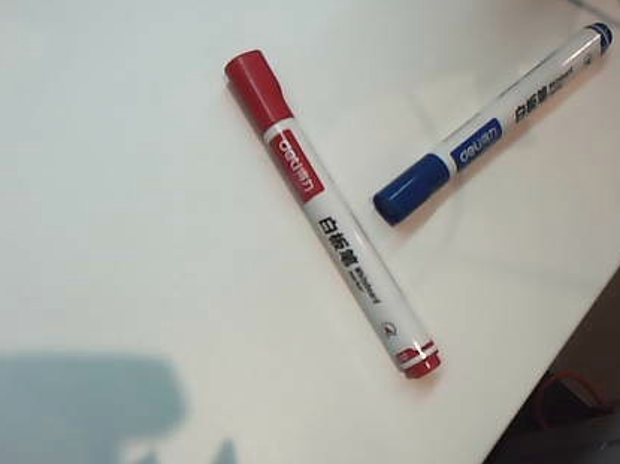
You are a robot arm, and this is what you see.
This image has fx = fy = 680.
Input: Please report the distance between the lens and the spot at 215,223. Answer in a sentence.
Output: The depth is 265 mm.
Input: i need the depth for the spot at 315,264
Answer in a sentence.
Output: That's 267 mm.
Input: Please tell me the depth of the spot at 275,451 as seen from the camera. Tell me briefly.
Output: About 243 mm.
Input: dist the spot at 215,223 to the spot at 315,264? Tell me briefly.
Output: Approximately 42 mm.
